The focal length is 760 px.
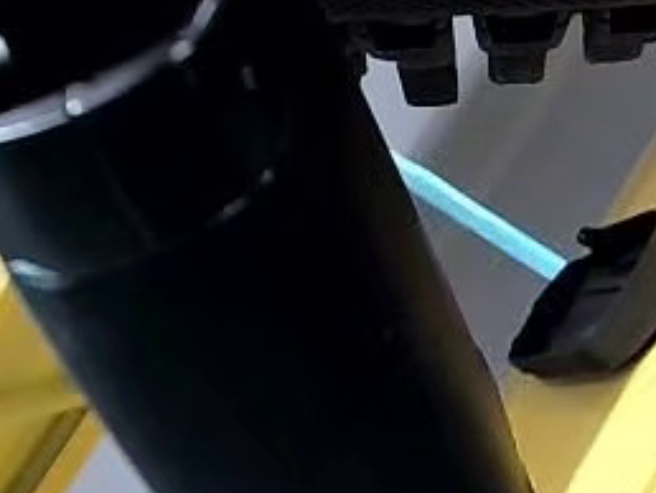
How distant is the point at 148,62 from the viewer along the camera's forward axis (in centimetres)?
5.2

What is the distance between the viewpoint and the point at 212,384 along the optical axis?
6.0 centimetres

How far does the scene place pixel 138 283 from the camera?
0.057 metres

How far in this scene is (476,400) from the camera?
0.070 m

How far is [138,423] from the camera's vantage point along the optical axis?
64 millimetres

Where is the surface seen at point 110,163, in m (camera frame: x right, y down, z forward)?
(-0.014, -0.005, 0.053)

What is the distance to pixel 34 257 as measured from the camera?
0.191 feet

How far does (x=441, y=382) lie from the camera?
0.217ft

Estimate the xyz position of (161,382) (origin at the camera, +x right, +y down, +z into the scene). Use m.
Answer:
(-0.012, 0.010, 0.061)

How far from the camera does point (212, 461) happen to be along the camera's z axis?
6.3 centimetres

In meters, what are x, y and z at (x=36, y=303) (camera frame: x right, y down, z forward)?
(-0.022, 0.004, 0.062)

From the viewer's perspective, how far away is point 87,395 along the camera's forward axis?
0.066 meters
